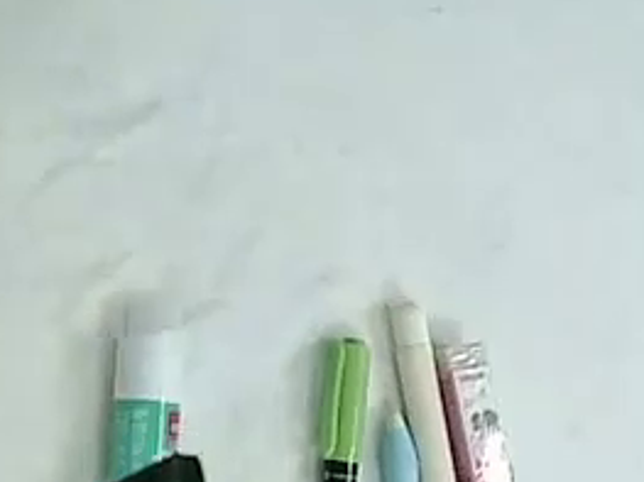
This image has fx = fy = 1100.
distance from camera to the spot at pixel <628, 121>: 0.430 meters
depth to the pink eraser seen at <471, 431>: 0.355 meters
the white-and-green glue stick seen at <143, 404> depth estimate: 0.317 meters
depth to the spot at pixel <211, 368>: 0.337 meters
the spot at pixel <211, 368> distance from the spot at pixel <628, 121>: 0.195 meters
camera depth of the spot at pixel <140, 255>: 0.336 meters
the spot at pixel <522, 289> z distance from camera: 0.393 meters
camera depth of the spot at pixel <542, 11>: 0.425 meters
